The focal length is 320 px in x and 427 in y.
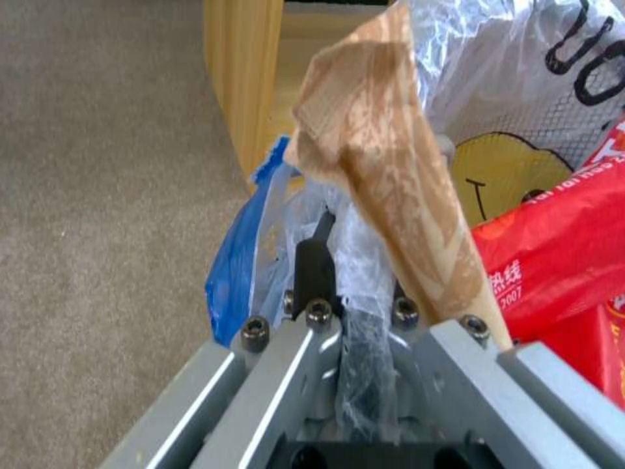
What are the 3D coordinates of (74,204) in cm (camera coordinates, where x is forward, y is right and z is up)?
(54.5, -41.1, 4.2)

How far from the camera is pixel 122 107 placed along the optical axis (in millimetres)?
677

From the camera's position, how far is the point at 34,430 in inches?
15.27

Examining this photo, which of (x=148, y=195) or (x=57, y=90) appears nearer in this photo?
(x=148, y=195)

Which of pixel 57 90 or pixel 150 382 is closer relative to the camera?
pixel 150 382

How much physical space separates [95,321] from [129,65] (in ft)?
1.635

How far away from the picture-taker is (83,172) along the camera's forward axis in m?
0.578

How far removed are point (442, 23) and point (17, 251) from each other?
622 millimetres

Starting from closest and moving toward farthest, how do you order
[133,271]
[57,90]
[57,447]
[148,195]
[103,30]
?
1. [57,447]
2. [133,271]
3. [148,195]
4. [57,90]
5. [103,30]

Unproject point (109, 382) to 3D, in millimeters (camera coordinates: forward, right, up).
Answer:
(431, -277, -150)

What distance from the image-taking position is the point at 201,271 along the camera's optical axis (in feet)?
1.769

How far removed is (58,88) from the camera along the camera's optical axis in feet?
2.165

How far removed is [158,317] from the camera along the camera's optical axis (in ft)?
1.602

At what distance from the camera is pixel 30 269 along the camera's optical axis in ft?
1.564

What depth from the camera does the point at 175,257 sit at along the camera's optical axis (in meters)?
0.542

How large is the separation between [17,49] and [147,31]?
268mm

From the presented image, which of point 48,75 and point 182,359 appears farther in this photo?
point 48,75

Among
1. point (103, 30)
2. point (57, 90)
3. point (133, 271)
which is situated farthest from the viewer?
point (103, 30)

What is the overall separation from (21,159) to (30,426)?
1.213ft

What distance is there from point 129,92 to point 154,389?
51.4 cm

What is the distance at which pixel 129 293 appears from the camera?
1.624 ft

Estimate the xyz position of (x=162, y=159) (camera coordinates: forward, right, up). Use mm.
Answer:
(636, -300, 116)

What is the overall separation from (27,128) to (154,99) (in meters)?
0.232
